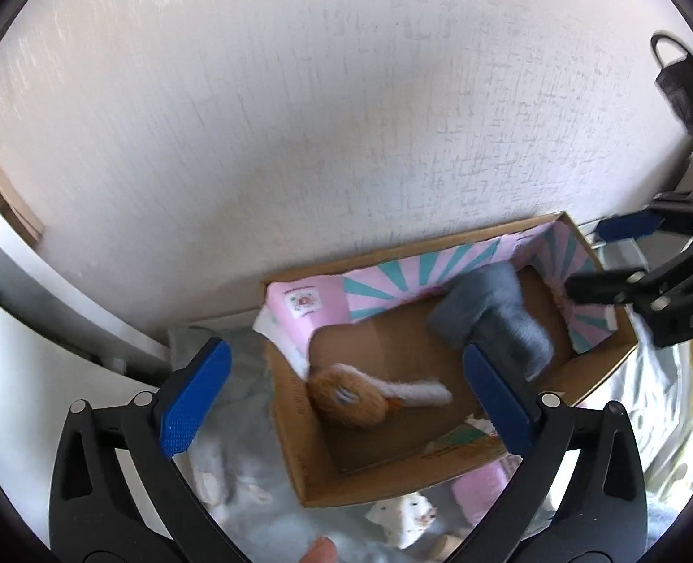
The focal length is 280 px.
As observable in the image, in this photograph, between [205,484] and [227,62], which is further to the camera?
[205,484]

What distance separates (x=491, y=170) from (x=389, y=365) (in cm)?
19.9

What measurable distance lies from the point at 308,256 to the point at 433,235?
0.108 metres

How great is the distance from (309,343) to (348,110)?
214 millimetres

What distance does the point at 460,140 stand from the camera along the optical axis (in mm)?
152

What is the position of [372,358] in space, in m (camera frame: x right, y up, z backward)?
(0.026, -0.076, -0.265)

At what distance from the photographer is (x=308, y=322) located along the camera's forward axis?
0.862 feet

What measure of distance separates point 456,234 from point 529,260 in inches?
4.99

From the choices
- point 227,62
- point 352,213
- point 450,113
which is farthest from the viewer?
point 352,213

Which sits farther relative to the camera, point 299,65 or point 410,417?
point 410,417

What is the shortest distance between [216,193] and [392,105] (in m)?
0.111

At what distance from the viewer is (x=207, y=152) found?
0.391 feet

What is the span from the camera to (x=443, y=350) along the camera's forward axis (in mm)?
261

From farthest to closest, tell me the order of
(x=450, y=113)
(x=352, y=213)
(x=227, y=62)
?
(x=352, y=213) → (x=450, y=113) → (x=227, y=62)

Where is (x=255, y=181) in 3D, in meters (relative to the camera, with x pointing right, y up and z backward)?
(-0.052, 0.057, -0.146)

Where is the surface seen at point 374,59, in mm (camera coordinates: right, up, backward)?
(13, 108, -102)

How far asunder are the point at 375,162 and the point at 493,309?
0.163 meters

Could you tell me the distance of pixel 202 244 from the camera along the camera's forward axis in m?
0.166

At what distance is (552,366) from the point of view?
0.229 metres

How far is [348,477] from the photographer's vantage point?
0.200 meters

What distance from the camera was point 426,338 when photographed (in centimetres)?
26.9

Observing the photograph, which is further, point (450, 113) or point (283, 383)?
point (283, 383)

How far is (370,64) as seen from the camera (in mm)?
105
